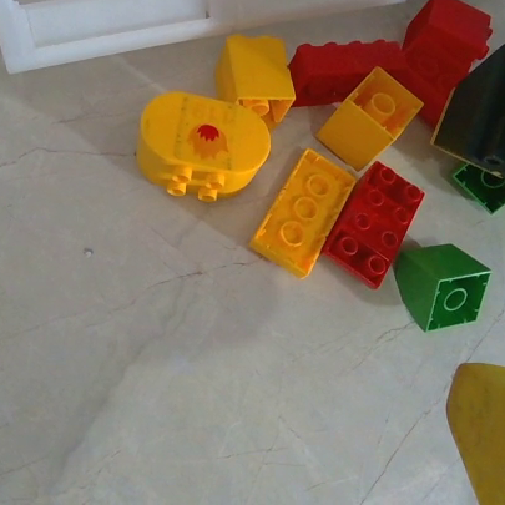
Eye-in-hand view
need to line the fingers up with the green cube at column 443, row 284, which way, left or right?
A: left
B: right
Answer: B: right
Euclidean distance, fingertips → the red studded brick at column 374, row 222?
A: 0.179 m
B: 0.390 m
Answer: A: 0.179 m
What's the along-axis gap between the gripper tips and the flat yellow brick at column 304, row 212?
A: 0.047 m
B: 0.157 m
C: 0.287 m
D: 0.086 m
Answer: B: 0.157 m
The flat yellow brick at column 304, row 212 — left of the gripper or not?
A: No
B: Yes
Answer: A: No
Does the TCP fall short of the green cube at column 443, row 284 after 0.3 m along its heading?
A: No
B: Yes
Answer: A: No
